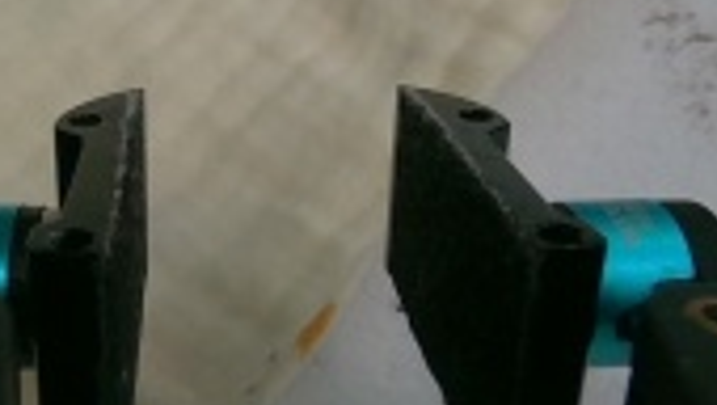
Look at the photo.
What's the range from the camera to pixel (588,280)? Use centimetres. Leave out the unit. 7.6
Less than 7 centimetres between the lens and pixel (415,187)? No
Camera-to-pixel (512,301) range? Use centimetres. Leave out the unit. 7.8
